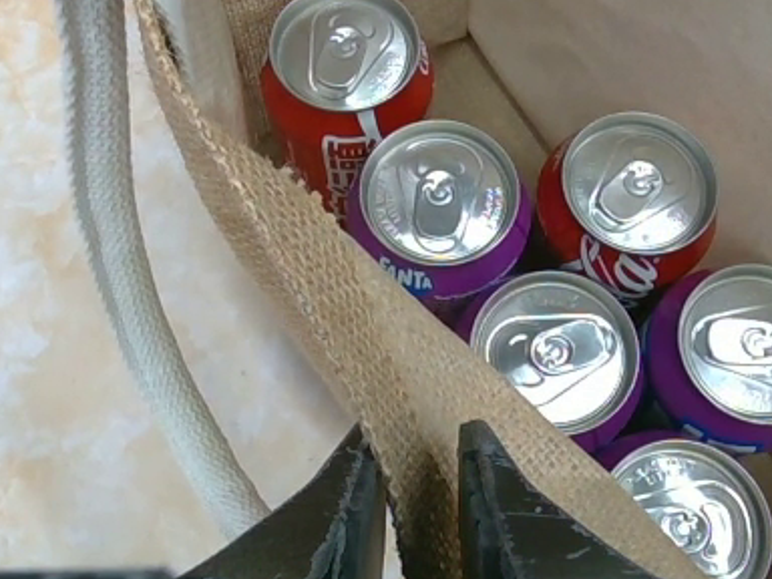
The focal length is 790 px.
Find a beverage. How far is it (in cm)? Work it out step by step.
Location: (551, 330)
Edge pixels: (502, 284), (634, 409)
Span in the image = sqrt((634 - 502)**2 + (409 - 284)**2) = 182 px
Actual span ~ 5.8 cm
Distance = focal length * actual span / span in the image = 790 * 5.8 / 182 = 25.2 cm
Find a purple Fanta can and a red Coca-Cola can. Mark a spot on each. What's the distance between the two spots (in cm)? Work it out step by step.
Purple Fanta can: at (742, 344), depth ~ 25.3 cm
Red Coca-Cola can: at (344, 79), depth ~ 27.7 cm
Gap in the image plane ~ 16.1 cm
Depth gap = 27.7 - 25.3 = 2.4 cm
Total distance = sqrt(gap in the image plane**2 + depth gap**2) = sqrt(16.1**2 + 2.4**2) = 16.3 cm
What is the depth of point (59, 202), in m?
0.386
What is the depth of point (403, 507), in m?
0.133
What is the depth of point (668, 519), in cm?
23.8
